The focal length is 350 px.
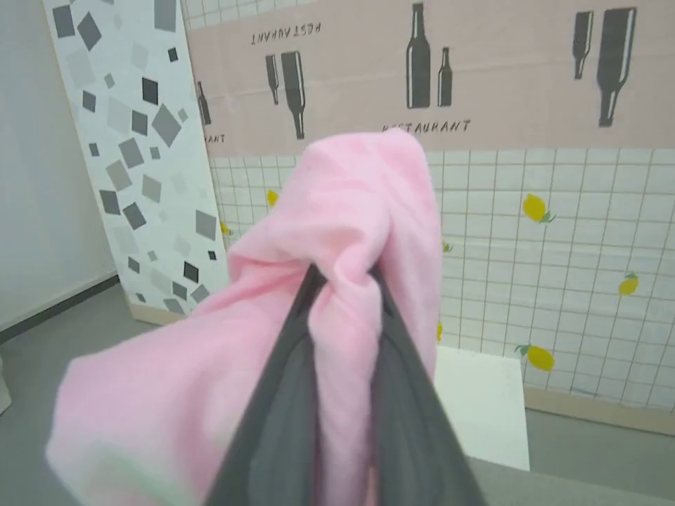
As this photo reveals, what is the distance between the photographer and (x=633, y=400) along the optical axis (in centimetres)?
73.7

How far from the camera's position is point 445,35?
61.4 cm

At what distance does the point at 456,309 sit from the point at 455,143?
37.9 cm

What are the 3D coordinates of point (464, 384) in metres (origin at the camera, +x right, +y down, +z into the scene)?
(0.272, 0.282, 0.748)

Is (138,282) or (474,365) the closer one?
(474,365)

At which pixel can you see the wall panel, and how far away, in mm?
(426, 128), 686 mm

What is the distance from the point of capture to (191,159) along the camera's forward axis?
928 mm

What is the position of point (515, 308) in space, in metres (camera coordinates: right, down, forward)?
(0.390, 0.120, 0.762)

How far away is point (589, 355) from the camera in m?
0.74

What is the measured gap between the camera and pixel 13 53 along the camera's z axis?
3.771 ft

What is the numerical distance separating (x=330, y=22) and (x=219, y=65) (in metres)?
0.30

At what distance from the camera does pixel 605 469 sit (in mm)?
707

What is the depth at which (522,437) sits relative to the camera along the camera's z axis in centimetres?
61.6

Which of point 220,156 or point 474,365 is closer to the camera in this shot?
point 474,365

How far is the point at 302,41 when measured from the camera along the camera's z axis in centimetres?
70.5

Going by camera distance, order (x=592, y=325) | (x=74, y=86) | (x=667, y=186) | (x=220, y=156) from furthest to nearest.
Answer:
(x=74, y=86), (x=220, y=156), (x=592, y=325), (x=667, y=186)

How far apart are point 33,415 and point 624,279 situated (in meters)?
1.50

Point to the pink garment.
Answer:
(197, 380)

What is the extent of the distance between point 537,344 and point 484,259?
23.1 centimetres
